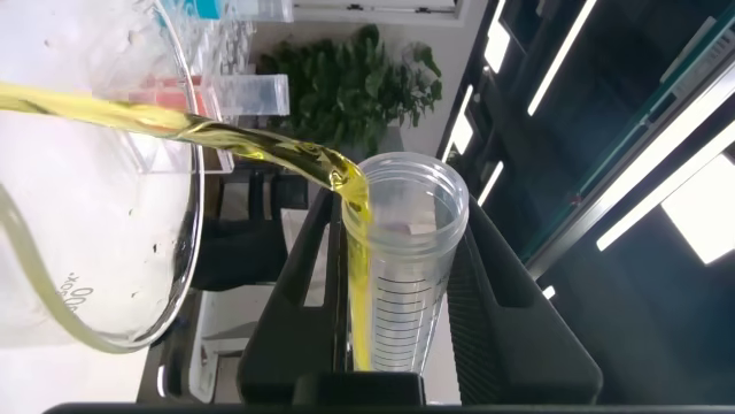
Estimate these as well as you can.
- estimated depth of the spot at (363, 104): 2.96 m
- farther from lens, the spot at (716, 136) or the spot at (598, 104): the spot at (598, 104)
- the spot at (569, 63) depth from viewpoint: 3.83 m
- depth of the spot at (347, 56): 2.83 m
